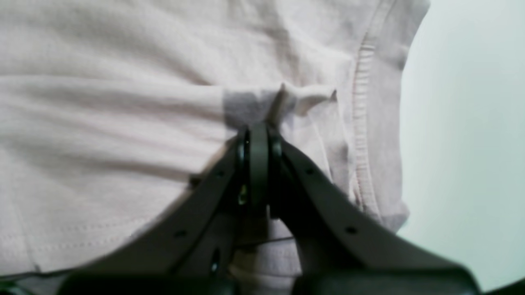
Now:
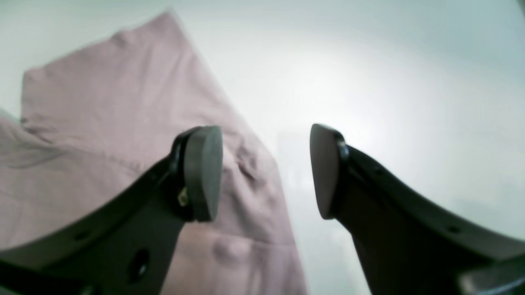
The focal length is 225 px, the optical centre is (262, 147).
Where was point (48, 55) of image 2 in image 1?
out of view
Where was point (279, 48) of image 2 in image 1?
out of view
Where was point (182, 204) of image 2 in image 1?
on the gripper
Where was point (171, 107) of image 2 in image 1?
out of view
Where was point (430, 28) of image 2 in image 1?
out of view
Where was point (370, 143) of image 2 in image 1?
out of view
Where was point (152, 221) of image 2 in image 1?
on the gripper
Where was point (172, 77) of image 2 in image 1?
out of view
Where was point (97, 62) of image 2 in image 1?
out of view
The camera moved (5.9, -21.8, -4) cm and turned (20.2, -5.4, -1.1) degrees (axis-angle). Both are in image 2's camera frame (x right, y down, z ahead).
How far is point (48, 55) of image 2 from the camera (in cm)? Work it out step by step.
Same point in image 1: out of view, so can't triangulate
Depth ~ 22.7 cm
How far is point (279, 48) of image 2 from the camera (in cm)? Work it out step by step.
Same point in image 1: out of view, so can't triangulate
Depth ~ 26.6 cm
